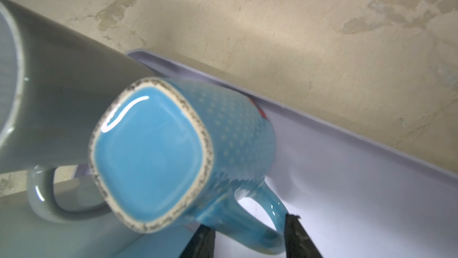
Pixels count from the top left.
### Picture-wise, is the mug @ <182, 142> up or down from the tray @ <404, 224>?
up

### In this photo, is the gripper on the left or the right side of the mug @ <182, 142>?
right

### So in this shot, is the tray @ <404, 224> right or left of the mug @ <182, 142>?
right

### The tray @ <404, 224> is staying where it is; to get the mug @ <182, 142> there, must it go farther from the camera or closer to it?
farther

